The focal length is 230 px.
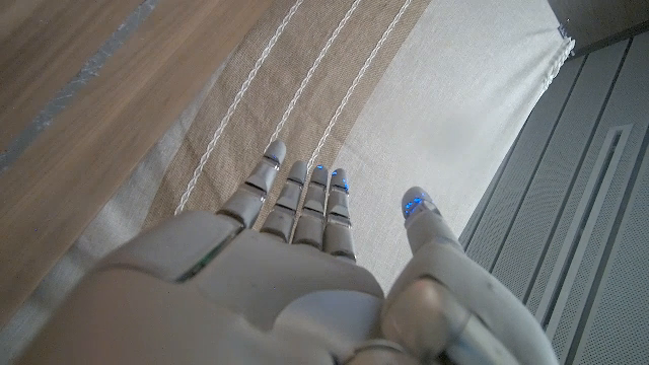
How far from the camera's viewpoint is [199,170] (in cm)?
48.7

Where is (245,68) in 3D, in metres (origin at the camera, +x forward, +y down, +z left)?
(0.507, -0.252, 0.184)

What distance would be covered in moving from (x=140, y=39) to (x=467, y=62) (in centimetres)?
79.7

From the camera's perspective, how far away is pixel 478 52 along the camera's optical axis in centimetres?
70.0

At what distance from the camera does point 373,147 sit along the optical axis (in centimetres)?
61.4

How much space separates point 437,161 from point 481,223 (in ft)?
3.297

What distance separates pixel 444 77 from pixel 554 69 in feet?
1.598

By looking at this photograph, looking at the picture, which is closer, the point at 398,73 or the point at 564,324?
the point at 398,73

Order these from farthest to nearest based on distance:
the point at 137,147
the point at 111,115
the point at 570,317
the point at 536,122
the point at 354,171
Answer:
the point at 536,122, the point at 570,317, the point at 354,171, the point at 137,147, the point at 111,115

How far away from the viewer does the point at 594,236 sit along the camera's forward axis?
1.044 metres

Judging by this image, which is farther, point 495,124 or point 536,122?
point 536,122

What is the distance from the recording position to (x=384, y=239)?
64.9cm

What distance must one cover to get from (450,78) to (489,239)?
3.481 feet

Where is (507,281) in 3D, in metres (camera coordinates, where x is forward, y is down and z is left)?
(1.188, 0.439, -0.937)

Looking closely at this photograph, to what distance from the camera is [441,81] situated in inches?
26.26

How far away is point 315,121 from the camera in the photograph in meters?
0.561

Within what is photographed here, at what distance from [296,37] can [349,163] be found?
12.03 inches

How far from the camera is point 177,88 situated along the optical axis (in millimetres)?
393

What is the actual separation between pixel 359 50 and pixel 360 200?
359 millimetres

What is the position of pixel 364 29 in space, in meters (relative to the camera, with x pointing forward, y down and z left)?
(0.585, -0.382, -0.093)

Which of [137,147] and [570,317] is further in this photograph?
[570,317]

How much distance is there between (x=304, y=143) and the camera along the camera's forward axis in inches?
21.88

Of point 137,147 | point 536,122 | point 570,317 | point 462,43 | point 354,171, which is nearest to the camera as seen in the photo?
point 137,147
